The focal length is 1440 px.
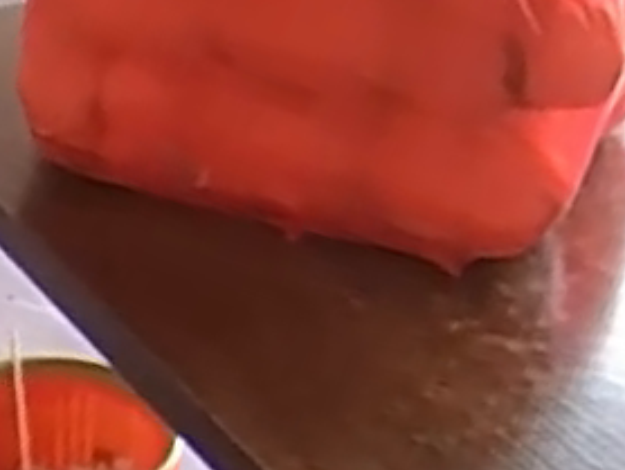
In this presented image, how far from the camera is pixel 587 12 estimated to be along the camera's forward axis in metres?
0.698

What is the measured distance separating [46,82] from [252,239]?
0.478ft

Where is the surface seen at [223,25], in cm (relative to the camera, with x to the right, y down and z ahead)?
(-4.5, -10.5, 71.6)

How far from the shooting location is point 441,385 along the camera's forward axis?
59.0 centimetres

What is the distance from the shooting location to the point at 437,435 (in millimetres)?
558

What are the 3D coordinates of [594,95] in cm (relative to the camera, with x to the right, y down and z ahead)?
(13.1, -6.5, 67.4)

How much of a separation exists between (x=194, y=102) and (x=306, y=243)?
92 millimetres

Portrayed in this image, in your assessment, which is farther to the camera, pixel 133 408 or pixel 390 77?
pixel 133 408

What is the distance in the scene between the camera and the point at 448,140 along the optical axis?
67.5 centimetres

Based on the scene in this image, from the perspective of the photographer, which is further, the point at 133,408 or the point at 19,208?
the point at 133,408

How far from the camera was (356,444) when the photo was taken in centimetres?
55.0

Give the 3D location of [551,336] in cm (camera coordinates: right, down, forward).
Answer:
(10.3, 4.3, 63.2)

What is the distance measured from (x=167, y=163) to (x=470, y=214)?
15.2cm

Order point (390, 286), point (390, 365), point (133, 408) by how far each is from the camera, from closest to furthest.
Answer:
point (390, 365), point (390, 286), point (133, 408)

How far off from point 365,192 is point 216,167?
74 mm

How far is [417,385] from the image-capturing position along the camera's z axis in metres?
0.591

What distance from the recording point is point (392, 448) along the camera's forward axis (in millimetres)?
550

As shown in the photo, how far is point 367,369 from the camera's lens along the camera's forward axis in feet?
1.963

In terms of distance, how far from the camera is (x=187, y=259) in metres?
0.683

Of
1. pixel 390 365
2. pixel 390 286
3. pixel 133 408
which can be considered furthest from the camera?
pixel 133 408

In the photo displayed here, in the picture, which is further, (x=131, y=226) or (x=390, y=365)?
(x=131, y=226)

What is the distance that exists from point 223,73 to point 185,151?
0.145 feet

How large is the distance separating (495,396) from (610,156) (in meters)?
0.260
